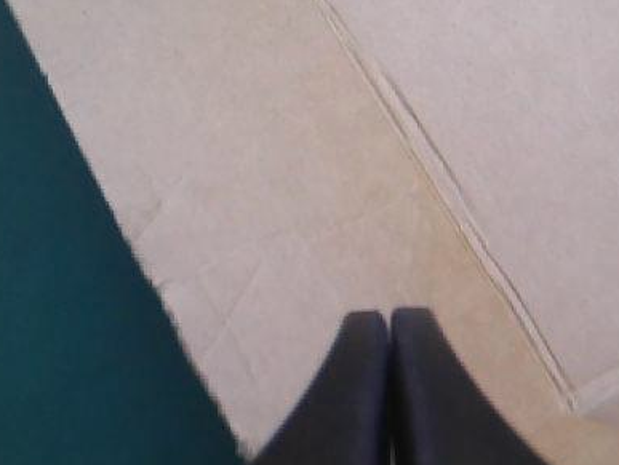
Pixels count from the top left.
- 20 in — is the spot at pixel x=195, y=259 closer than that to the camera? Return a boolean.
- true
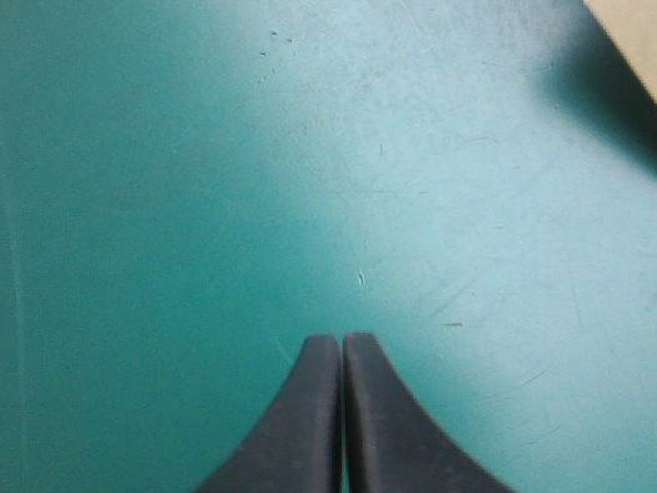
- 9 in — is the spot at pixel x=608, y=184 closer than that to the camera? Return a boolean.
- false
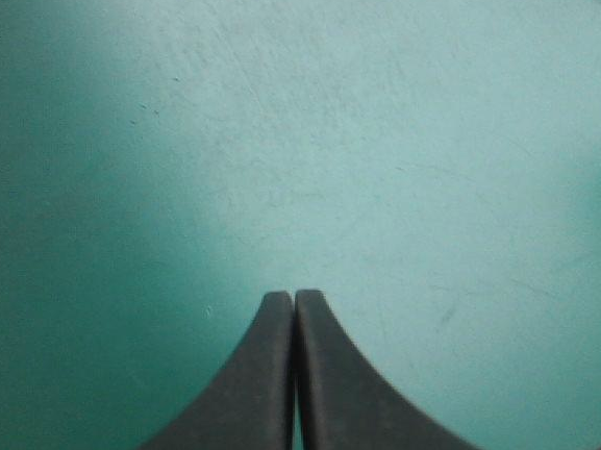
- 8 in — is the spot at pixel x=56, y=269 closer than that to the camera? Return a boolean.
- false
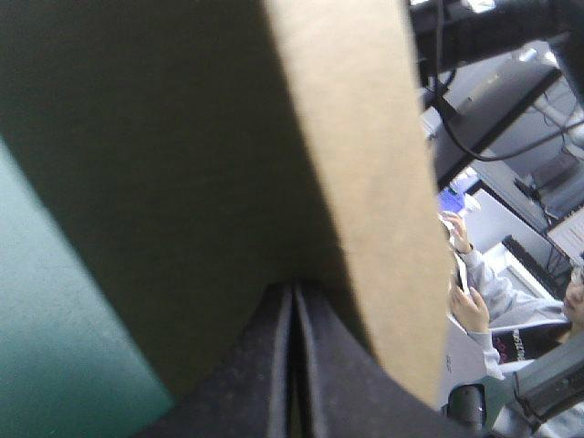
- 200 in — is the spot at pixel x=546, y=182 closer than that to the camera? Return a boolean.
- true
